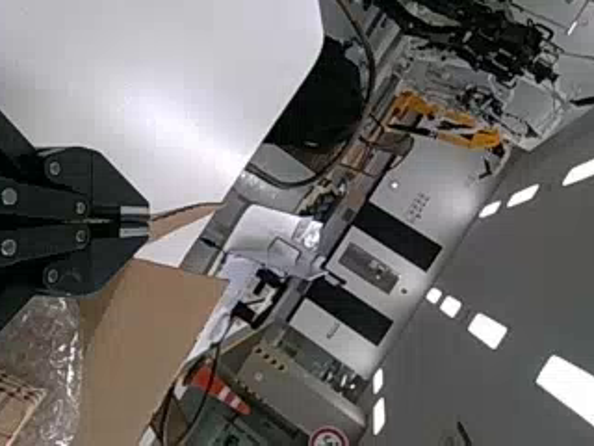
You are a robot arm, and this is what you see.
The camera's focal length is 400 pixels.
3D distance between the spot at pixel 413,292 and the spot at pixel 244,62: 9.63 metres
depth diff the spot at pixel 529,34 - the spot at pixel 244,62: 1.83 metres
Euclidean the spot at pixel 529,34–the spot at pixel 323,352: 8.57 metres
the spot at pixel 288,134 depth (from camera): 1.22 metres
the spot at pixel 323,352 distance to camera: 9.70 metres
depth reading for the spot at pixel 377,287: 9.64 metres
